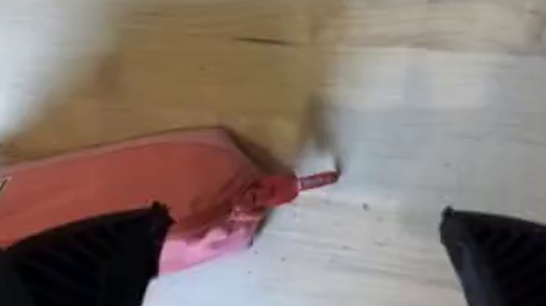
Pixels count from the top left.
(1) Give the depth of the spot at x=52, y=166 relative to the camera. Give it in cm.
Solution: 37.8
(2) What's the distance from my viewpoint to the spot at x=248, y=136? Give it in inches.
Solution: 14.8
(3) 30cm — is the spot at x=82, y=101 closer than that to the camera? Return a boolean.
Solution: false
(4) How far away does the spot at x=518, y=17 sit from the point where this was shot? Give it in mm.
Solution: 312
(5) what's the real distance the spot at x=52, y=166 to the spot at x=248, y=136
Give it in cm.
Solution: 12.0
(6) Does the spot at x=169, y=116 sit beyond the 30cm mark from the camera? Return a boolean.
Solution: true
